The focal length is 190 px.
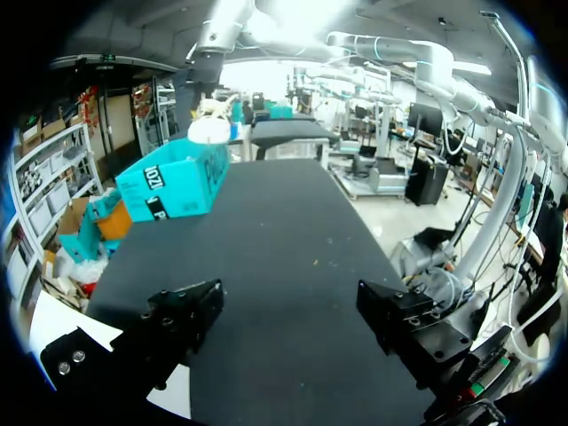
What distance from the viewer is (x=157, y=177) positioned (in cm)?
38.7

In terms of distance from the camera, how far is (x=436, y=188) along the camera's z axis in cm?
172.5

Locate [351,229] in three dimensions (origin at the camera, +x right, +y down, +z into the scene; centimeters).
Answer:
(14.9, 2.7, 42.3)

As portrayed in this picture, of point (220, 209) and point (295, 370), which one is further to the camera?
point (220, 209)

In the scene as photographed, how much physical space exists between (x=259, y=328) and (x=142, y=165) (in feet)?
2.107

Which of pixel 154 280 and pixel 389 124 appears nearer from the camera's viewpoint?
pixel 154 280

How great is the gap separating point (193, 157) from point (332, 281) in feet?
2.477

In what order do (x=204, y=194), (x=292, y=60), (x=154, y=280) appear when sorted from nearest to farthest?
(x=154, y=280) → (x=204, y=194) → (x=292, y=60)

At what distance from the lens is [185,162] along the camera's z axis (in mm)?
386

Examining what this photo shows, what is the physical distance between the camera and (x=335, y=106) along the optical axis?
153.46 inches

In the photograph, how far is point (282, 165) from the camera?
2.539ft

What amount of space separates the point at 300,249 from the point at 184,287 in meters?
0.240

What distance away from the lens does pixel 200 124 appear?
1.079 feet

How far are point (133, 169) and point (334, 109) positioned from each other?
4.621 meters

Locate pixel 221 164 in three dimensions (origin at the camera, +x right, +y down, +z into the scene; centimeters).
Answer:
(-23.8, -18.8, 61.9)

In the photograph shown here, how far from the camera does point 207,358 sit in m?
0.191

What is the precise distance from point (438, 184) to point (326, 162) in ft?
4.908

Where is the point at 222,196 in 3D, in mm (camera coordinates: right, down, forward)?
(-204, -66, 555)

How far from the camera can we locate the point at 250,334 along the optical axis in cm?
23.1

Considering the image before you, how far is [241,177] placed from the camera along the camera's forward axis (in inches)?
26.25

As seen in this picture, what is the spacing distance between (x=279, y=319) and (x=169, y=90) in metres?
4.083

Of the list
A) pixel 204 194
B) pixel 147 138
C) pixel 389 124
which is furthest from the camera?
pixel 147 138

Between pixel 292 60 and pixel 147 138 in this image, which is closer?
pixel 147 138
